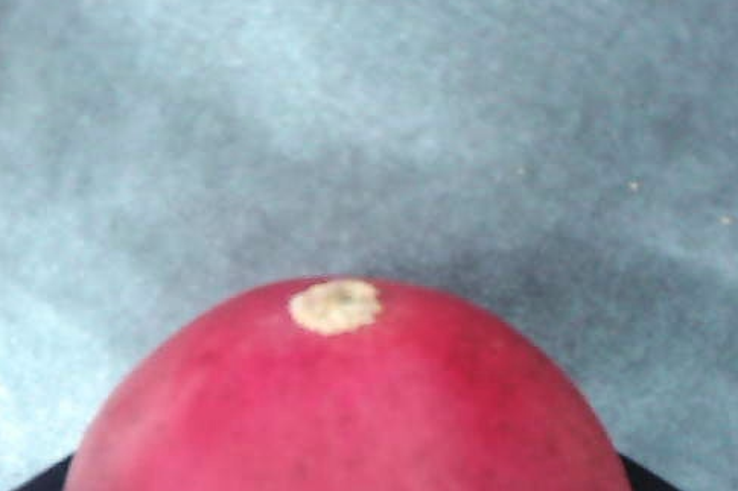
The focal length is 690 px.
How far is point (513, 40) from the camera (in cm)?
11.1
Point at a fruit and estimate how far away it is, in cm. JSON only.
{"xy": [349, 482], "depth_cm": 6.8}
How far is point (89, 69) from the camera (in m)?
0.127
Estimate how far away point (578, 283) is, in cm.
11.9
